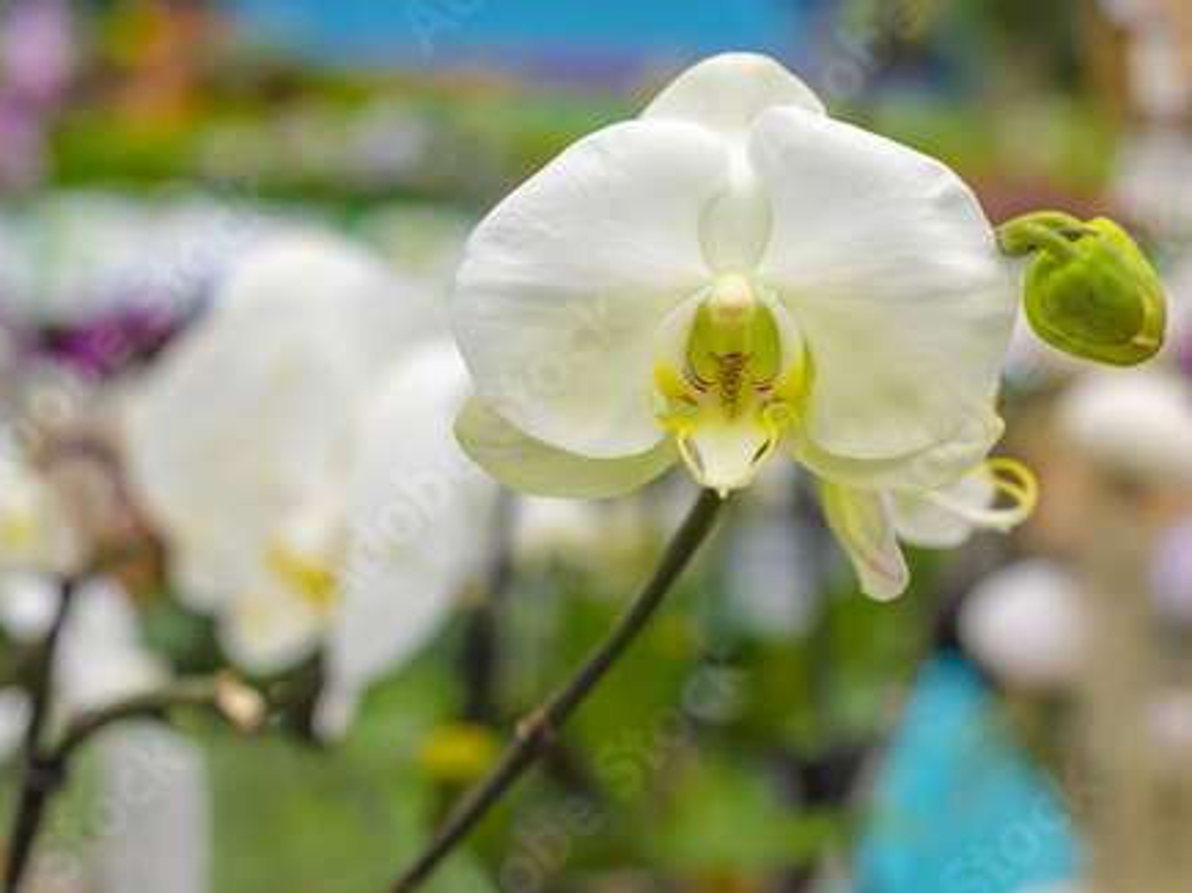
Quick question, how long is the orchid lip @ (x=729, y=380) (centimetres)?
4 centimetres
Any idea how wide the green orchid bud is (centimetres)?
2 centimetres
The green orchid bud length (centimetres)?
3 centimetres
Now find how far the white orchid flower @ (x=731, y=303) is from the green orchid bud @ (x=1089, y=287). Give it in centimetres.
6 centimetres
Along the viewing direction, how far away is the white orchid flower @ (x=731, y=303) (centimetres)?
40 centimetres
